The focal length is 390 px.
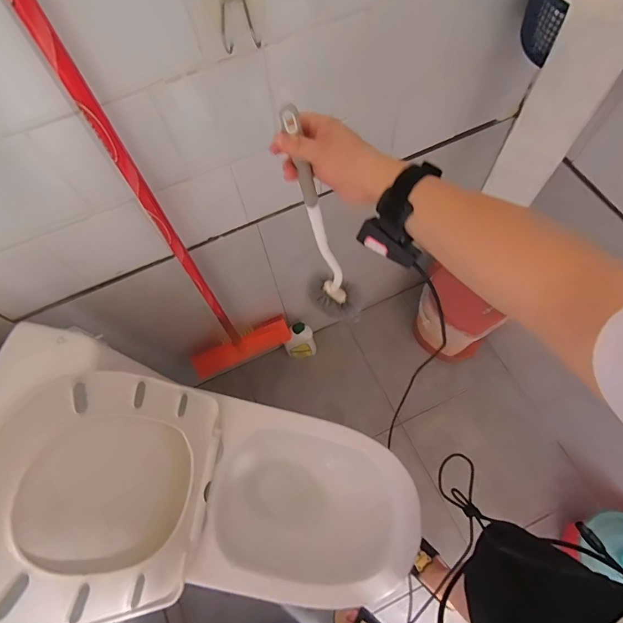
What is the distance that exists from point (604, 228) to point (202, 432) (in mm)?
873

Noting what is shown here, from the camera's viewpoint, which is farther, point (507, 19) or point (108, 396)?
point (507, 19)

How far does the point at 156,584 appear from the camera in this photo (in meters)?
0.645

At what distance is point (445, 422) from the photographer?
123.0 centimetres

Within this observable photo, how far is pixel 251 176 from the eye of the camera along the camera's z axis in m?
0.642

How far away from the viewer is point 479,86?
76.4 centimetres

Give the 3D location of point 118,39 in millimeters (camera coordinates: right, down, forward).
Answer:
(-215, -303, 429)

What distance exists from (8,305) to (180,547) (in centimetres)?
52.1

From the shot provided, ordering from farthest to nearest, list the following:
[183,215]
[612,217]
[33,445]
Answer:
[612,217] > [183,215] > [33,445]

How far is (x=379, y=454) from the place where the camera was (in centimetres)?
82.2

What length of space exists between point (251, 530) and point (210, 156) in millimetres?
774

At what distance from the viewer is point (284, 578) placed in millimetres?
841

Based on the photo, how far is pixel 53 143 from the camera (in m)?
0.462

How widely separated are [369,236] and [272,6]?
295 millimetres

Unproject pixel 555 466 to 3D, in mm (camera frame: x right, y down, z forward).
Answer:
(702, 447, 1112)

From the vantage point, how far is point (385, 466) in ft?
2.676

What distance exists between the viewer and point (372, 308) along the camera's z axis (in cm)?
136.8

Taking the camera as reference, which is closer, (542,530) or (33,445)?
(33,445)

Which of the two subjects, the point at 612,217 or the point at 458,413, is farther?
the point at 458,413

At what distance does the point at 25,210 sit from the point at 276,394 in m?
0.855

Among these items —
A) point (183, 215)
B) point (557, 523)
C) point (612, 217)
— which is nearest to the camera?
point (183, 215)

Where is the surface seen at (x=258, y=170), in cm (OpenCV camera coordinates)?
(-8.8, -23.2, 63.5)

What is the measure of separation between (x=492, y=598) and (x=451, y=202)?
63.7cm
